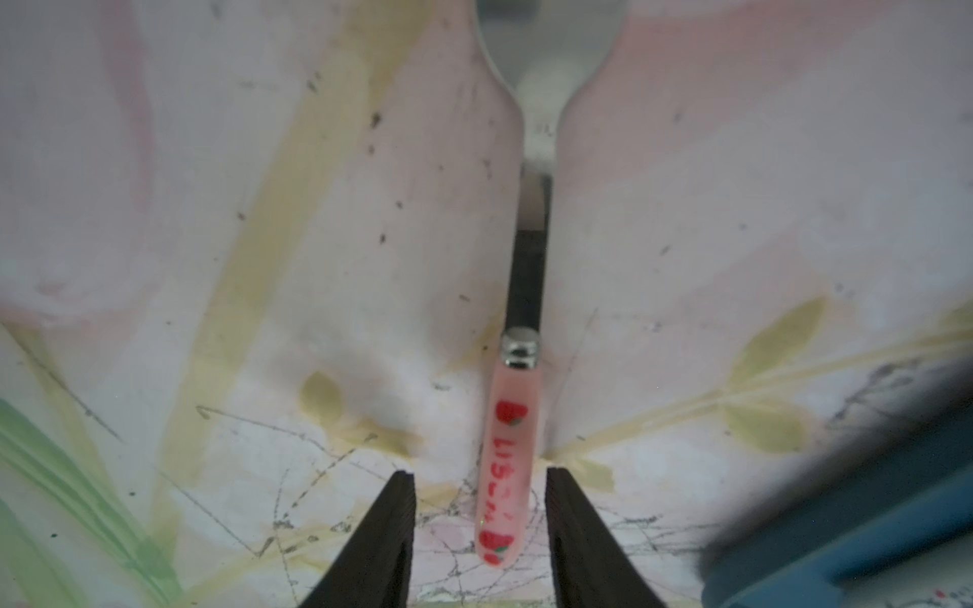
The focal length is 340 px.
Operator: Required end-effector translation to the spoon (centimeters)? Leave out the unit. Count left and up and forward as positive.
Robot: [-1.0, 9.7, 0.2]
